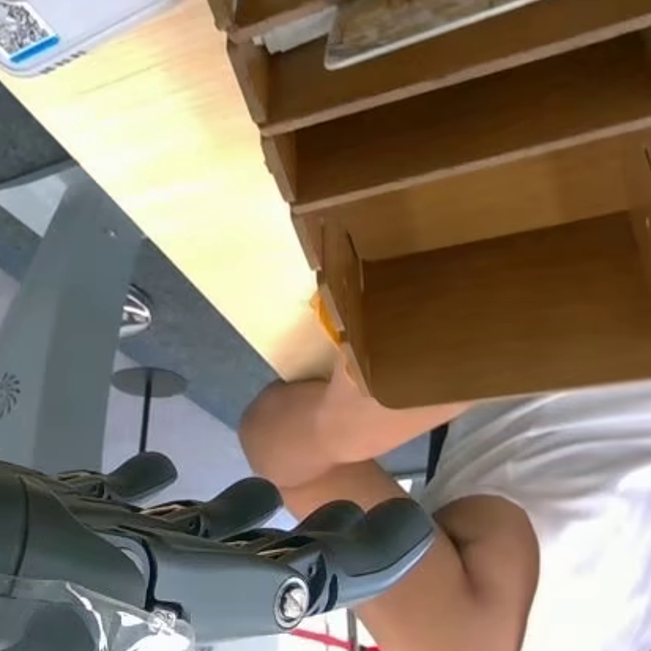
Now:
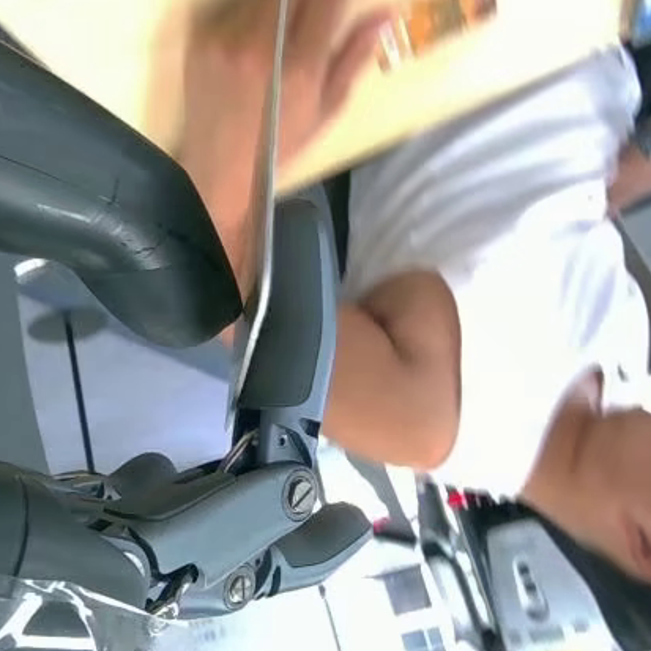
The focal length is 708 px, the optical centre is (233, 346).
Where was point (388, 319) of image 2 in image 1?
[465, 543]
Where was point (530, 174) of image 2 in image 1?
[644, 435]
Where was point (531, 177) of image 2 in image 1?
[645, 438]
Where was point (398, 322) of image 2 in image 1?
[474, 549]
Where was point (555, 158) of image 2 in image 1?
out of view
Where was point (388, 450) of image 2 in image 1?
out of view
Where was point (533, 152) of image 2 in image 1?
out of view
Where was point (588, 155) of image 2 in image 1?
out of view
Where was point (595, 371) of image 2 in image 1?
out of view
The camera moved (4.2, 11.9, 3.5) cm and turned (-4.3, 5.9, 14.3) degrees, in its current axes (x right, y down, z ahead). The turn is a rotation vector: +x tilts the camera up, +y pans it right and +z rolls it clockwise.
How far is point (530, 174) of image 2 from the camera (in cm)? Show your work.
Same point in image 1: (644, 435)
Lens distortion: small
With the camera's turn undone = (644, 435) rotated by (4.3, -5.9, -14.3) degrees = (554, 289)
Disparity in y = 289 - 174 = 115 px
Pixels from centre = 289 - 346 = -57 px
Depth = (focal length * move down - pixels from centre * move ahead) / disparity = (708 * 11.9 - (-57) * 3.5) / 115 = (8425.2 - (-199.5)) / 115 = 8624.7 / 115 = 75.0 cm
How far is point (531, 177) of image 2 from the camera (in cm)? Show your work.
Same point in image 1: (645, 438)
Lens distortion: small
With the camera's turn undone = (645, 438) rotated by (4.3, -5.9, -14.3) degrees = (555, 292)
Disparity in y = 292 - 177 = 115 px
Pixels from centre = 292 - 346 = -54 px
Depth = (focal length * move down - pixels from centre * move ahead) / disparity = (708 * 11.9 - (-54) * 3.5) / 115 = (8425.2 - (-189)) / 115 = 8614.2 / 115 = 74.9 cm
